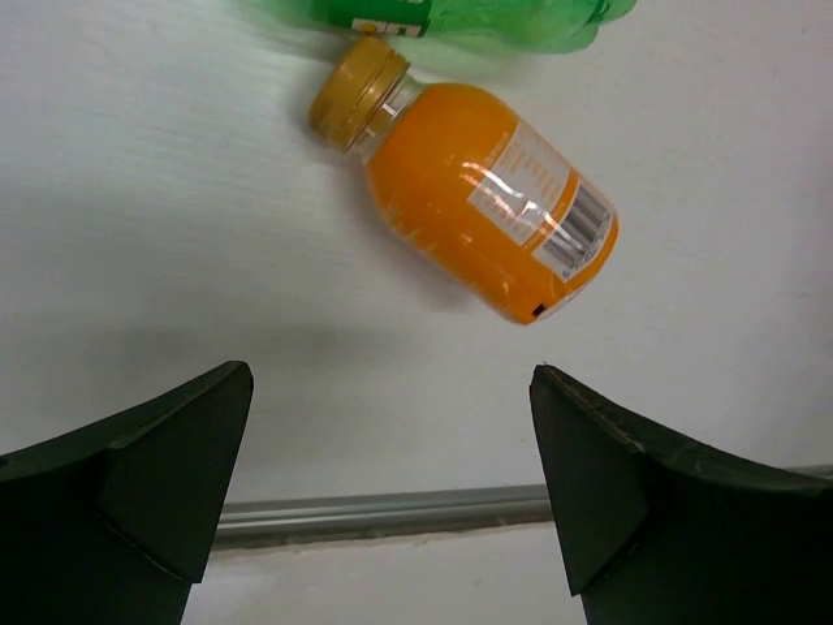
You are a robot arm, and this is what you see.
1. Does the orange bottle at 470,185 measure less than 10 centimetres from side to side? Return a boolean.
True
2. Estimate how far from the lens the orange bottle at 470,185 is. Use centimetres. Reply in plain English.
In this image, the depth of the orange bottle at 470,185 is roughly 16.8 centimetres.
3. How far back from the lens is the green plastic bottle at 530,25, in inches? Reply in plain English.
From the lens, the green plastic bottle at 530,25 is about 6.7 inches away.
